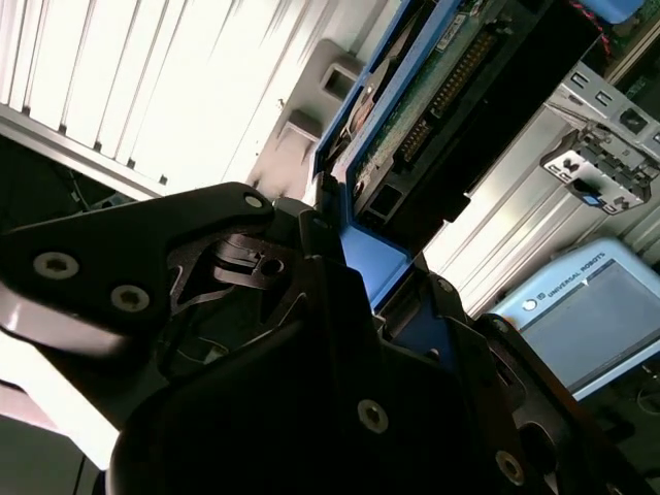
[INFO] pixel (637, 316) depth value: 53.2 cm.
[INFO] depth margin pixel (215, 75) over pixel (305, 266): 31.8 cm.
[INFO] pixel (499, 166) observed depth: 46.0 cm.
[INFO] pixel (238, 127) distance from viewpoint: 44.4 cm.
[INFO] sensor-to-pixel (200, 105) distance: 43.3 cm.
